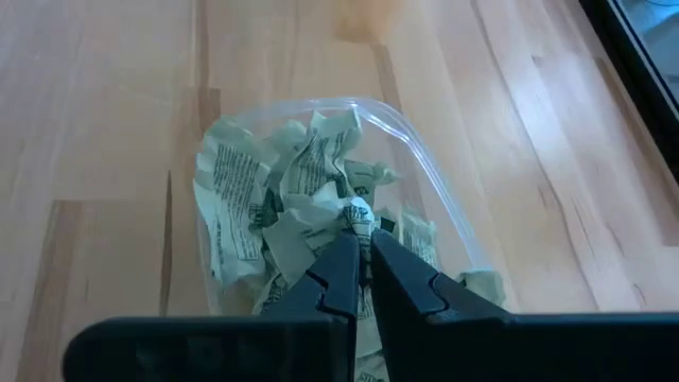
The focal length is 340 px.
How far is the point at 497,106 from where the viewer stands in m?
0.242

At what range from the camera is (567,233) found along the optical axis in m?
0.212

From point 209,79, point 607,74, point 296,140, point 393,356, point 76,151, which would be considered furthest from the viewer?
point 607,74

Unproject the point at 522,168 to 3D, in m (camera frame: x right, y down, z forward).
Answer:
(0.120, -0.015, 0.224)

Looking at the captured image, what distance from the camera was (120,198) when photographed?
14.9 centimetres

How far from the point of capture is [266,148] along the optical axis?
0.395 feet

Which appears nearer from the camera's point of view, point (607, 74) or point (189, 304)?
point (189, 304)

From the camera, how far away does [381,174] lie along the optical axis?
0.130m

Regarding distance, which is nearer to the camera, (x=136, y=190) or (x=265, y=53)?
(x=136, y=190)

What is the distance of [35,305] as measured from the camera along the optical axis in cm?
12.6

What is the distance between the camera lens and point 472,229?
0.637ft

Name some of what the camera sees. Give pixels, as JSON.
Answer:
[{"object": "clear tub", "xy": [419, 175]}]

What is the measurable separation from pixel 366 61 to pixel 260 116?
8.4 cm

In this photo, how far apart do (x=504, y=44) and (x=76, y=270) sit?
0.312 metres

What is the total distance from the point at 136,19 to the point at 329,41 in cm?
11.0

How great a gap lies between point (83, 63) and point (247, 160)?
12.0 centimetres

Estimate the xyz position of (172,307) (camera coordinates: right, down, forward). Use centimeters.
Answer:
(-6.7, 4.7, 13.8)

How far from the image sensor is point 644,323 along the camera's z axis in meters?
0.036
